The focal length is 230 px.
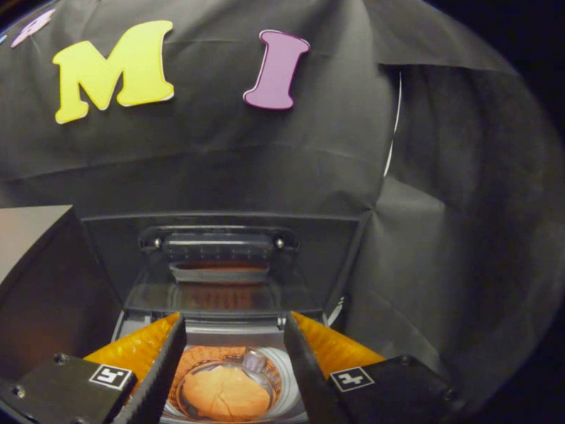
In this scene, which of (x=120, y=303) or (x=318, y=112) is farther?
(x=318, y=112)

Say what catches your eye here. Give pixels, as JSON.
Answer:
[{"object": "drum", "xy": [271, 374]}]

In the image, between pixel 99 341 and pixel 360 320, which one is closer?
pixel 99 341

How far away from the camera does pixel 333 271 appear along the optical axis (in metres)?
0.319

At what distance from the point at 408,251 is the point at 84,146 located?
3.164 ft

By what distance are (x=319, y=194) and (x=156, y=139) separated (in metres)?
0.491

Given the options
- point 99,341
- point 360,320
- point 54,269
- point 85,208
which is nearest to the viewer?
point 54,269

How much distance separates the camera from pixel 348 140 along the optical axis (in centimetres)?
60.6

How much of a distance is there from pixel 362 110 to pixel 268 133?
0.283 meters

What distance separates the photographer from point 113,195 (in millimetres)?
534

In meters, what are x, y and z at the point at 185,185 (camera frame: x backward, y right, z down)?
(-0.606, -0.270, -0.091)

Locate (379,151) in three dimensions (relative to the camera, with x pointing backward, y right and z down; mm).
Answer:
(-601, 289, -202)

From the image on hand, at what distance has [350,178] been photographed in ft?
2.112

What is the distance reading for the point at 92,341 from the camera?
22.1cm

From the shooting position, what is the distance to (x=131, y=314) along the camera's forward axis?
0.305m

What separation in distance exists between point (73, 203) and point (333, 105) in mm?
849

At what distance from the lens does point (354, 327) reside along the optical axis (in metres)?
0.699

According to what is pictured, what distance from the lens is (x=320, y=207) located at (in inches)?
27.15
